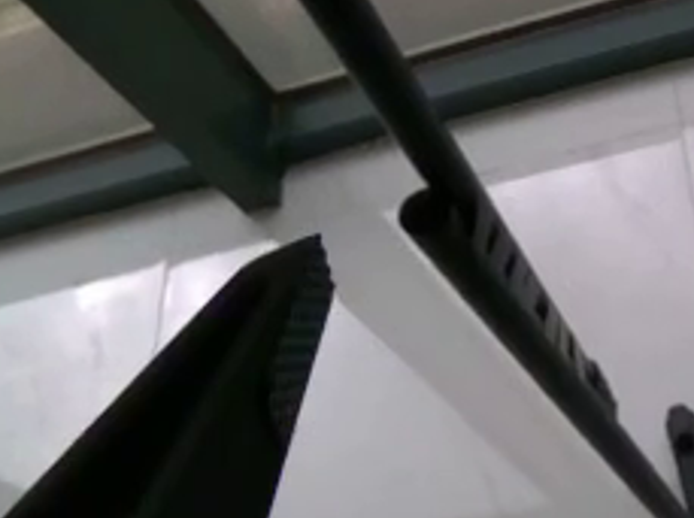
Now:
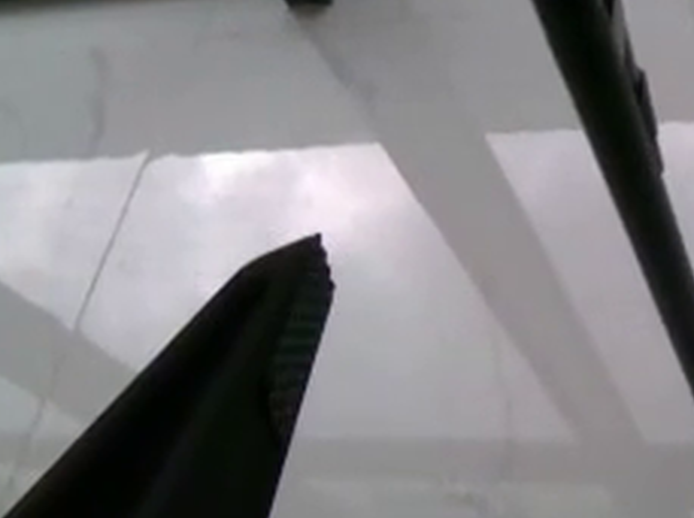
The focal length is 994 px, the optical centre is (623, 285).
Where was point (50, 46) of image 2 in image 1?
[28, 276]
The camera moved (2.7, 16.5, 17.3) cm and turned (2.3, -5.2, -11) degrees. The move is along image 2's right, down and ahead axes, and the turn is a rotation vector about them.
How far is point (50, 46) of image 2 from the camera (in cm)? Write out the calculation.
Match in image 1: (28, 276)
Lens distortion: small
Without the rotation = (28, 276) rotated by (-2.3, 5.2, 11) degrees = (153, 216)
Shift in y = 216 − 46 = 170 px
Pixels from centre = 216 − 285 = -69 px
Depth = (focal length × move down − pixels from centre × move ahead) ÷ shift = (994 × 16.5 − (-69) × 17.3) ÷ 170 = (16401 − (-1193.7)) ÷ 170 = 17594.7 ÷ 170 = 103.5 cm
